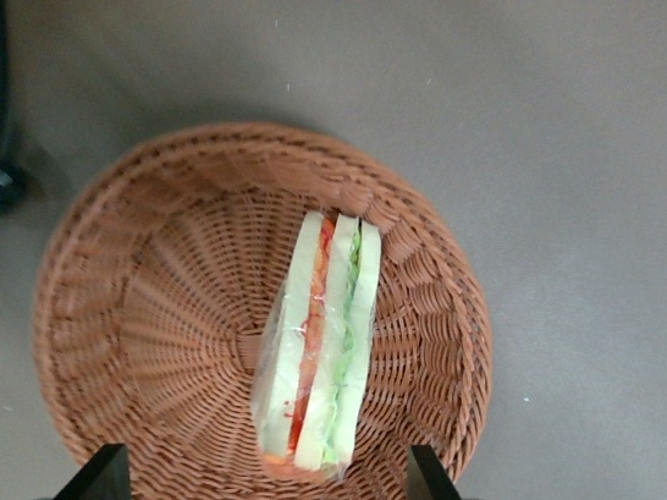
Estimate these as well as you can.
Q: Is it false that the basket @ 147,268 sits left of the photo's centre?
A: no
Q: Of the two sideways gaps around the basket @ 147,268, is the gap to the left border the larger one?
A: no
